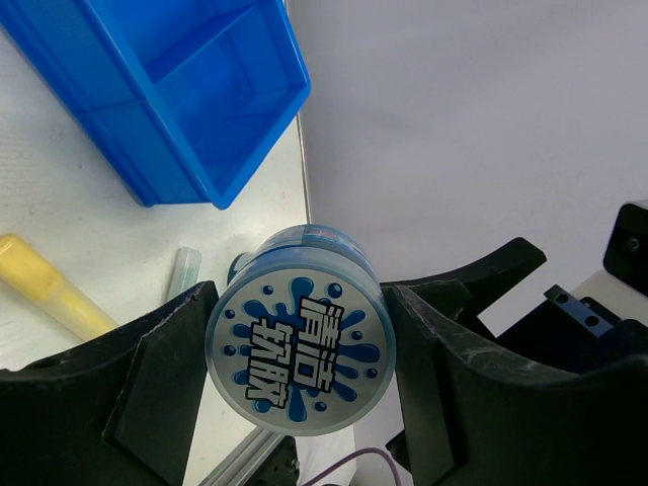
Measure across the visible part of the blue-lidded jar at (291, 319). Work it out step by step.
Actual size ≈ 7.1 cm
Edges: (268, 240), (325, 432)
Size in the image = √((325 - 268)² + (432 - 240)²) = 200 px
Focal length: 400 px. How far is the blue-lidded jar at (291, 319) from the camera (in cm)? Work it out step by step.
Depth = focal length × actual size / size in the image = 400 × 7.1 / 200 = 14.2 cm
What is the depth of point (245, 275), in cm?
12.8
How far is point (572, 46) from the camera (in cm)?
45.7
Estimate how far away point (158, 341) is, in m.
0.093
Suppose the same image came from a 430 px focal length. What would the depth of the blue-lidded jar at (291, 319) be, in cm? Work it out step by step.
Depth = focal length × actual size / size in the image = 430 × 7.1 / 200 = 15.3 cm
